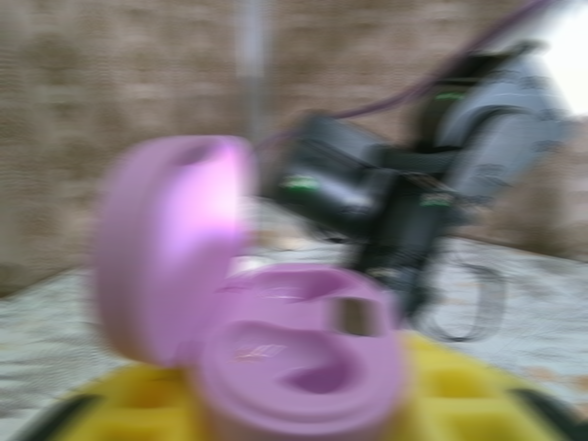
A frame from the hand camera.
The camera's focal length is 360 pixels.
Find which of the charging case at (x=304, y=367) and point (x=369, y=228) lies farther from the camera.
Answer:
Point (x=369, y=228)
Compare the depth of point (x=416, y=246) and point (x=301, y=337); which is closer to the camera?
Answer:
Point (x=301, y=337)
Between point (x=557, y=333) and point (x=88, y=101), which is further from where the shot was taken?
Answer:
Point (x=88, y=101)
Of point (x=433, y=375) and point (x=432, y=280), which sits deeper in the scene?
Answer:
Point (x=432, y=280)
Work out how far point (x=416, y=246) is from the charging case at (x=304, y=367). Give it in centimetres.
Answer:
17.5 cm
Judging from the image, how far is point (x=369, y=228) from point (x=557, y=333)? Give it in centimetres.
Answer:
33.7 cm
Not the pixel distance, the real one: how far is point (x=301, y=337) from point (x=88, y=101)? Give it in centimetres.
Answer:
59.2 cm
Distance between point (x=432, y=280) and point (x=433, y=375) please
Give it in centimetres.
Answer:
49.3 cm
